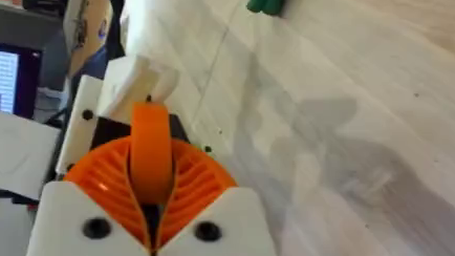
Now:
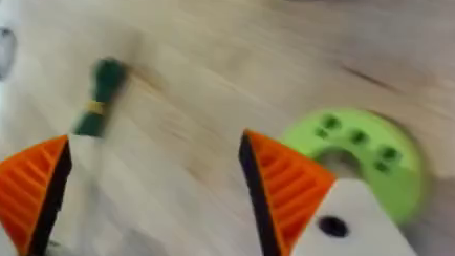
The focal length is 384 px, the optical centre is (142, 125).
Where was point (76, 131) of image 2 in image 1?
[251, 7]
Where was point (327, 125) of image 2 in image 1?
out of view
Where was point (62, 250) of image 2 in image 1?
[213, 154]
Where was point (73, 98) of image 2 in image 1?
out of view
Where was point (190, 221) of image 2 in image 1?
[422, 116]
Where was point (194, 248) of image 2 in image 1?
[424, 154]
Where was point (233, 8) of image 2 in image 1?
out of view
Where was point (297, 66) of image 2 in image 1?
out of view
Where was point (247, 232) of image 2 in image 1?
out of view
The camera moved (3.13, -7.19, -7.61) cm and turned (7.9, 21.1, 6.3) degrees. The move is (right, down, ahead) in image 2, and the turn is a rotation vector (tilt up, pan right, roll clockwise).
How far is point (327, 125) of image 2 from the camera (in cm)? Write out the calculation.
In image 1: out of view, so can't triangulate
Depth ≈ 25.3 cm
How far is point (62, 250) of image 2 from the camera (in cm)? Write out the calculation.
In image 1: (213, 154)
Lens distortion: small
With the camera's turn undone = (213, 154) rotated by (-7.9, -21.1, -6.3) degrees = (76, 208)
Disparity in y = 208 - 250 = -42 px
Pixels from centre = 208 - 125 = 83 px
Depth = (focal length · move down - pixels from centre · move ahead) / disparity = (384 · (-7.19) - 83 · (-7.61)) / (-42) = (-2760.96 - (-631.63)) / (-42) = -2129.33 / (-42) = 50.7 cm
